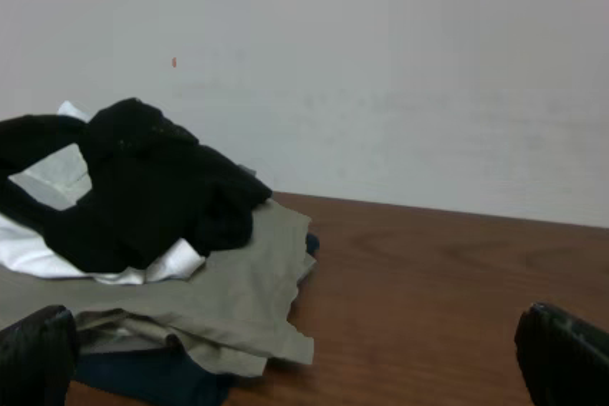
> What lateral offset do the fingertips have to make up to be aligned with the black fabric @ (171, 192)?
A) 101 mm right B) 101 mm left
B
> How far should I advance the hand so its fingertips are level with the black fabric @ (171, 192)?
A) 247 mm B) 379 mm C) 584 mm D) 898 mm
A
